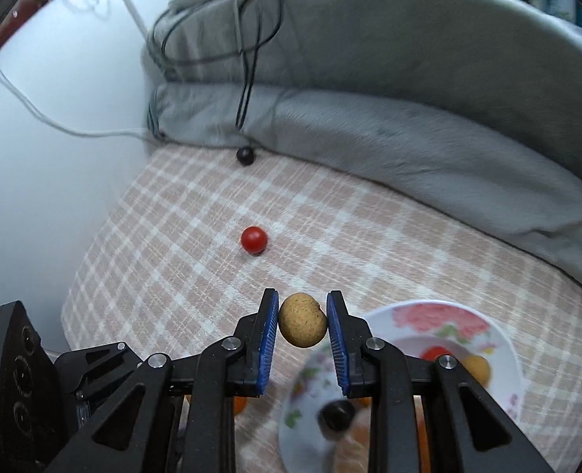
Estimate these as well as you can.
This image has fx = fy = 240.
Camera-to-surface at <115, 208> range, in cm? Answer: Roughly 34.3 cm.
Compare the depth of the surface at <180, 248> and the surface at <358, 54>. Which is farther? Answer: The surface at <180, 248> is deeper.
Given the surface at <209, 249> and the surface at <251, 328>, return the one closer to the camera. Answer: Pretty sure it's the surface at <251, 328>.
